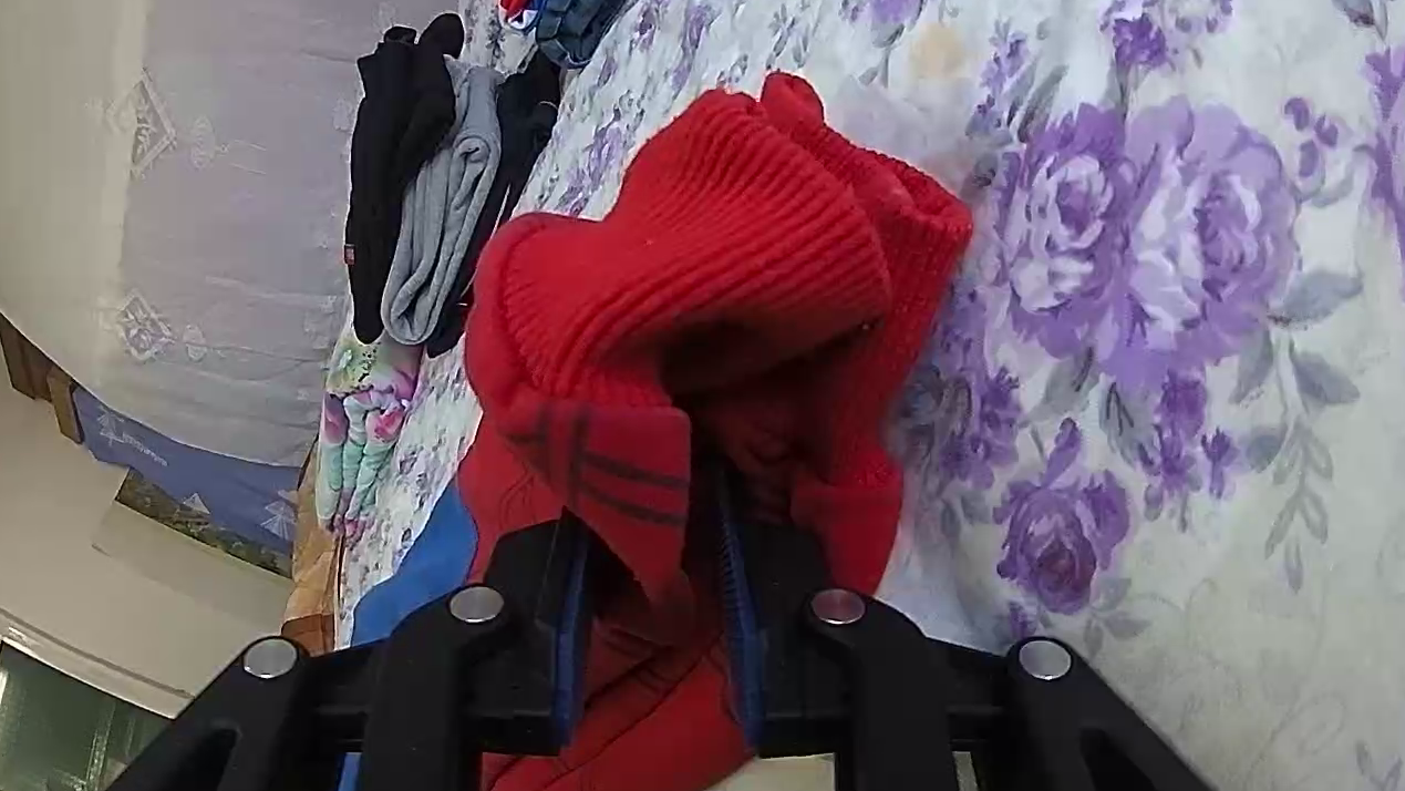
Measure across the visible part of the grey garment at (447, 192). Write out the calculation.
Real size: about 28.2 cm
Endpoints: (401, 343), (486, 67)
Size in pixels = sqrt((486 - 401)^2 + (343 - 67)^2) = 289 px
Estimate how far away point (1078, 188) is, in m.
0.074
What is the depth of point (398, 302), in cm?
61.8
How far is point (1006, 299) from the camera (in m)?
0.081
